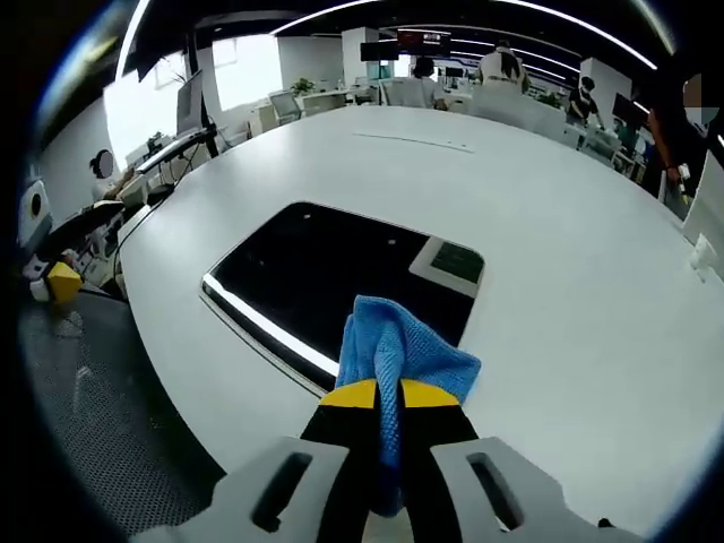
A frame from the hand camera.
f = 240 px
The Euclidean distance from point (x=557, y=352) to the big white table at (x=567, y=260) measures 4.6 inches.
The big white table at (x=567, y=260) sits 7.5 inches from the camera.
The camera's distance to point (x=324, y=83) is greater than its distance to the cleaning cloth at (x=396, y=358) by 128.3 inches.
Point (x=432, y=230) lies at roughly 9.0 inches from the camera.
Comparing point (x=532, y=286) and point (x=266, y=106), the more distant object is point (x=266, y=106).
